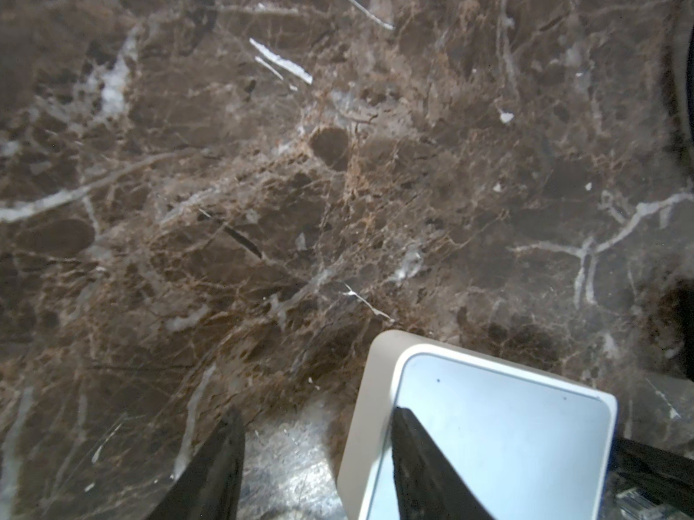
distance camera point (275,362)
Estimated at 10.9 cm.
From point (93,326), how far is point (520,415)?
Roughly 15.5 cm in a straight line.
In the actual world, point (390,154) is how far from point (623,343)?
Straight line: 15.5 cm.
closest to cam between point (297,58) and point (93,326)?
Should be point (93,326).
what depth is point (520,415) at
The depth is 11.6 cm.
